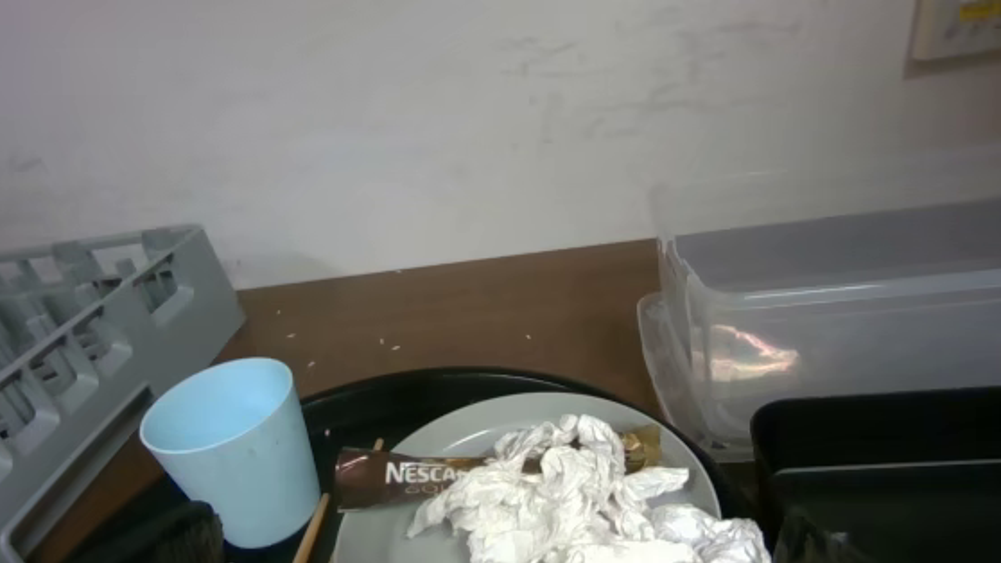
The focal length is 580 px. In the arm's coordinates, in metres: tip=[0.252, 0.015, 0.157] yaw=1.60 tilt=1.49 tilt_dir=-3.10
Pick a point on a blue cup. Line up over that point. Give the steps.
Blue cup: pixel (235, 445)
Where the gripper would land: below the picture
Gap right in the picture ≈ -0.140 m
Gap up in the picture ≈ 0.145 m
Picture right, in the arm's axes = (cos(yaw), sin(yaw)) = (cos(1.60), sin(1.60)) = (-0.029, 1.000)
Picture up, in the arm's axes = (-sin(yaw), cos(yaw)) = (-1.000, -0.029)
Move = gap right * picture right + gap up * picture up = -0.140 * (-0.029, 1.000) + 0.145 * (-1.000, -0.029) = (-0.141, -0.144) m
Target = tip + move = (0.252, 0.015) + (-0.141, -0.144) = (0.111, -0.129) m
Length of the move = sqrt((-0.141)^2 + (-0.144)^2) = 0.202 m
Lined up before the move (within 0.02 m)? 0.202 >= 0.02, so no
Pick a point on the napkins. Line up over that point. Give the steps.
Napkins: pixel (591, 511)
Where the gripper would land: below the picture
Gap right in the picture ≈ 0.022 m
Gap up in the picture ≈ 0.127 m
Picture right, in the arm's axes = (cos(yaw), sin(yaw)) = (cos(1.60), sin(1.60)) = (-0.029, 1.000)
Picture up, in the arm's axes = (-sin(yaw), cos(yaw)) = (-1.000, -0.029)
Move = gap right * picture right + gap up * picture up = 0.022 * (-0.029, 1.000) + 0.127 * (-1.000, -0.029) = (-0.128, 0.018) m
Target = tip + move = (0.252, 0.015) + (-0.128, 0.018) = (0.124, 0.033) m
Length of the move = sqrt((-0.128)^2 + 0.018^2) = 0.129 m
Lined up before the move (within 0.02 m)? 0.129 >= 0.02, so no
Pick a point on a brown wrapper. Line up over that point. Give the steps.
Brown wrapper: pixel (411, 474)
Where the gripper would land: below the picture
Gap right in the picture ≈ -0.065 m
Gap up in the picture ≈ 0.154 m
Picture right, in the arm's axes = (cos(yaw), sin(yaw)) = (cos(1.60), sin(1.60)) = (-0.029, 1.000)
Picture up, in the arm's axes = (-sin(yaw), cos(yaw)) = (-1.000, -0.029)
Move = gap right * picture right + gap up * picture up = -0.065 * (-0.029, 1.000) + 0.154 * (-1.000, -0.029) = (-0.152, -0.069) m
Target = tip + move = (0.252, 0.015) + (-0.152, -0.069) = (0.100, -0.054) m
Length of the move = sqrt((-0.152)^2 + (-0.069)^2) = 0.167 m
Lined up before the move (within 0.02 m)? 0.167 >= 0.02, so no
